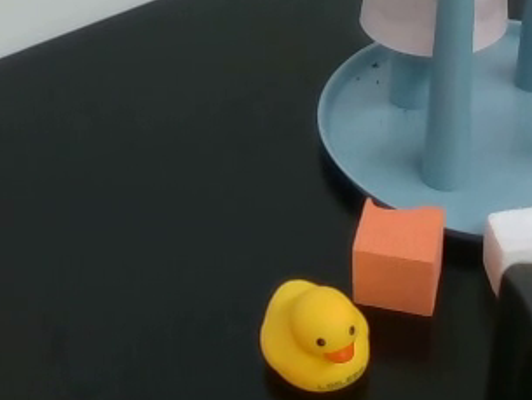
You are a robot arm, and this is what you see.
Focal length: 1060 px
How wide is the yellow rounded toy from the gripper's point of view? A rough figure will do. Approximately 2 inches.
Find the distance between the yellow rounded toy and the camera. A rough figure will do. Approximately 17 inches.
